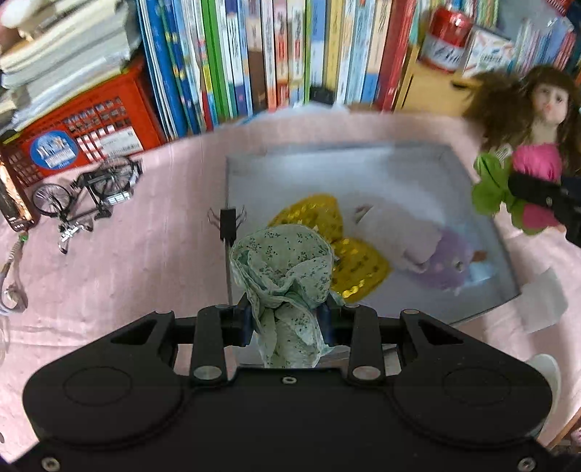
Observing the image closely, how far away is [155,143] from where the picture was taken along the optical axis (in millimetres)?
340

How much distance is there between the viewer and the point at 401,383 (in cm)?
5.2

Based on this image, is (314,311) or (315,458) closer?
(315,458)

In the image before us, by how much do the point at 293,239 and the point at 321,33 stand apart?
0.332 m

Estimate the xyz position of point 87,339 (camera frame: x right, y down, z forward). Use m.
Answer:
(-0.222, 0.122, 0.219)

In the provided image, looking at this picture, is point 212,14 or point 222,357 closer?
point 222,357

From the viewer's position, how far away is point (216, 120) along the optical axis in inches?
14.93

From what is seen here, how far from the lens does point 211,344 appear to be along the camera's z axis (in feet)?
0.238

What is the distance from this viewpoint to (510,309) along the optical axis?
23.8 cm

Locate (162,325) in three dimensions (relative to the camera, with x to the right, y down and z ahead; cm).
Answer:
(-4.3, 3.3, 8.1)

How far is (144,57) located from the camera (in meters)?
0.251

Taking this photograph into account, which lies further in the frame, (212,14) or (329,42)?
(329,42)

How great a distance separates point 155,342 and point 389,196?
0.295m

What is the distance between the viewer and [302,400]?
0.168 ft

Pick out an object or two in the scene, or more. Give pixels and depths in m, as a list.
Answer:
- pink table cover (145, 236): 0.284 m
- bunched pale green floral cloth (283, 269): 0.143 m
- shallow grey tray (363, 163): 0.327 m
- red crate (91, 127): 0.286 m
- model bicycle (87, 192): 0.302 m
- binder clip (228, 225): 0.253 m

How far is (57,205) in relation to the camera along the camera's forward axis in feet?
0.900

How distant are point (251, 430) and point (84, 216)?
366mm

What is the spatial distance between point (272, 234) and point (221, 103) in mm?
294
